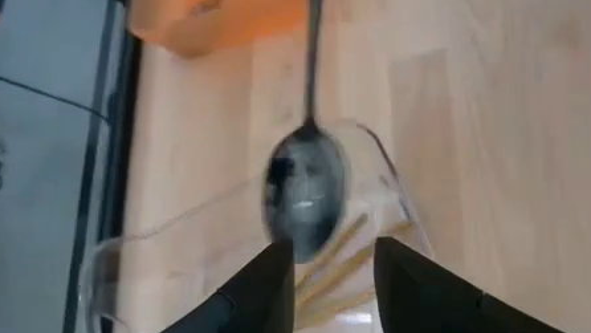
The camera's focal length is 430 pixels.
<question>Give me the range from the camera to the spot at <496, 243>.
1: 0.300 m
2: 0.587 m</question>
<answer>1</answer>
<question>Give me the range from the camera to the spot at <411, 281>.
1: 0.079 m
2: 0.154 m</question>
<answer>1</answer>
<question>Give me the range from the camera to the spot at <509, 124>.
1: 0.475 m
2: 0.706 m
3: 1.052 m
4: 0.319 m</question>
<answer>4</answer>
<question>Give me the range from the camera to the spot at <346, 271>.
1: 0.588 m
2: 0.342 m</question>
<answer>2</answer>
<question>Give me the range from the camera to the spot at <240, 283>.
1: 0.021 m
2: 0.076 m
3: 0.040 m</question>
<answer>2</answer>
<question>Give me the range from the camera to the spot at <37, 273>.
1: 0.908 m
2: 1.770 m</question>
<answer>2</answer>
<question>How far is the spot at <346, 271> from the spot at <411, 281>?
1: 0.454 m
2: 0.270 m
3: 0.161 m
4: 0.096 m</question>
<answer>2</answer>
